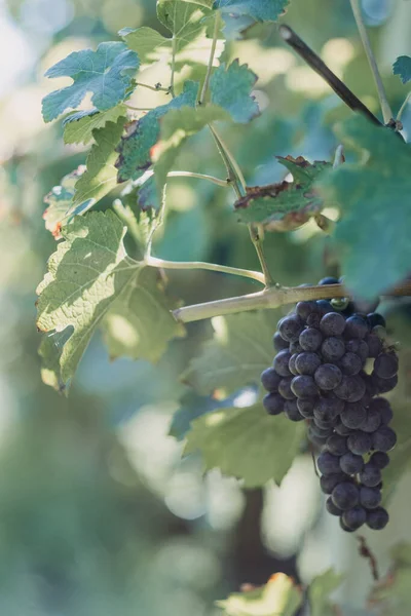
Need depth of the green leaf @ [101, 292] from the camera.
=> About 72.9 cm from the camera.
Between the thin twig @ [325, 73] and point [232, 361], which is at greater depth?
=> Point [232, 361] is further away.
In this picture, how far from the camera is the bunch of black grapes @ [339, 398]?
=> The bunch of black grapes @ [339, 398] sits about 68.7 cm away.
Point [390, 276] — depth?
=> 51.0 cm, roughly.
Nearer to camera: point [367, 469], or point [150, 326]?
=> The nearer one is point [367, 469].
